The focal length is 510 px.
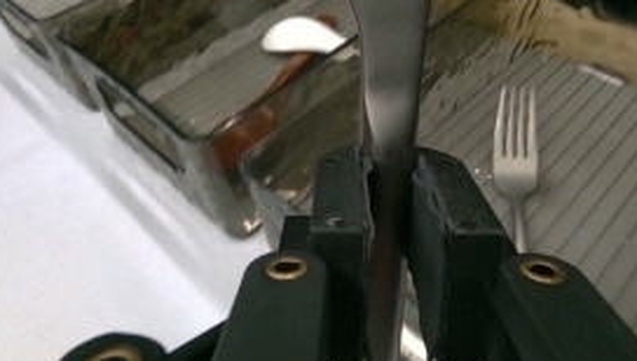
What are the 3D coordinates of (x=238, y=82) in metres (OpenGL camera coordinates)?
(-0.059, 0.072, -0.371)

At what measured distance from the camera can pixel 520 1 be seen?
0.311m

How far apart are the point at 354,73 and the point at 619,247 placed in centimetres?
15.6

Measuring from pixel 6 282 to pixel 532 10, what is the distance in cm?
35.7

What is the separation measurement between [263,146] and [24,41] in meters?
0.303

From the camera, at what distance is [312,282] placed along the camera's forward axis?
68 millimetres

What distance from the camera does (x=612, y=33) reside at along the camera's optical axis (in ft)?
1.030

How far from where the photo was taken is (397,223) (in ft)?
0.324

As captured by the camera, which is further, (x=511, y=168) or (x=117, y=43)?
(x=117, y=43)

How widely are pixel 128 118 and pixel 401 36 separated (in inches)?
9.86

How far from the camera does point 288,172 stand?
0.228 metres

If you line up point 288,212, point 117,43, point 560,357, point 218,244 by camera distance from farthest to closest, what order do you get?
point 117,43
point 218,244
point 288,212
point 560,357

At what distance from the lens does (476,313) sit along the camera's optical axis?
76mm

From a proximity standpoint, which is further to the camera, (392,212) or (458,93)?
(458,93)

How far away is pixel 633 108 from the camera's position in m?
0.299

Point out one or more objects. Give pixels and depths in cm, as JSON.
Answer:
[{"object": "silver fork", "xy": [516, 143], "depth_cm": 29.1}]

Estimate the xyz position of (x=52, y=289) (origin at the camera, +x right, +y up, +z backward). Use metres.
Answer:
(-0.139, -0.057, -0.274)

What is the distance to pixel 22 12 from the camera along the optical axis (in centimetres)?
33.1
